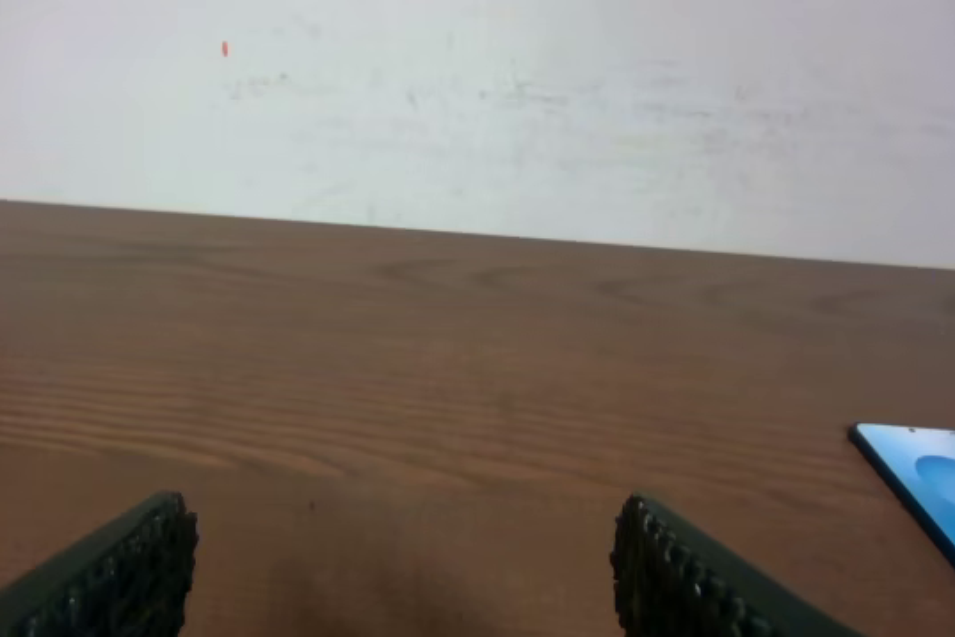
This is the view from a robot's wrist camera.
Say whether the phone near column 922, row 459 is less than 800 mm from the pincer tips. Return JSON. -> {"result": true}
